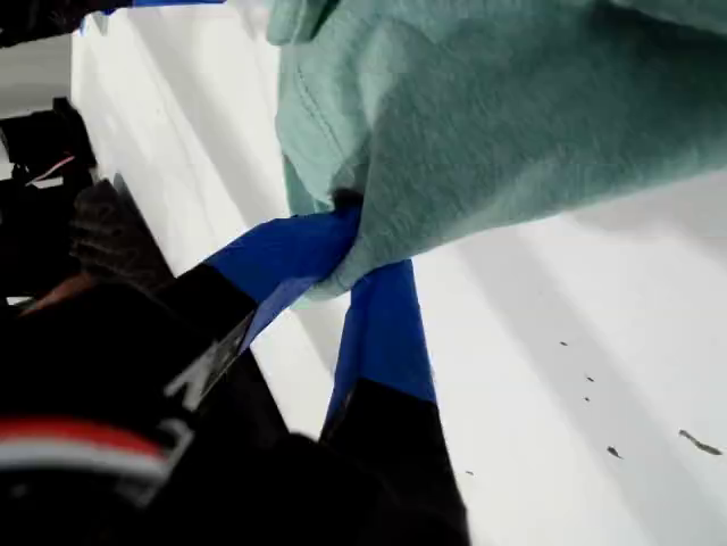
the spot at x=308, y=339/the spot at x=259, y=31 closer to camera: The spot at x=259, y=31
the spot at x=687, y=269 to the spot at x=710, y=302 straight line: 12 millimetres
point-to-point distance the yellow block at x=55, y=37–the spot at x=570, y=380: Not found
